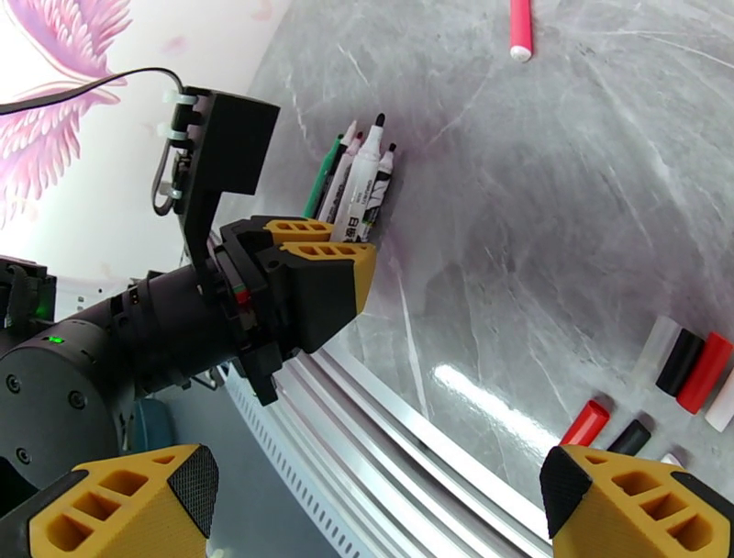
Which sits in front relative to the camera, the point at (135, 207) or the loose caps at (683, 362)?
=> The loose caps at (683, 362)
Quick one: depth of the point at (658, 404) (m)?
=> 0.148 meters
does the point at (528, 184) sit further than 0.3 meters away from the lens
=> No
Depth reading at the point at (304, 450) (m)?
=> 0.341 meters
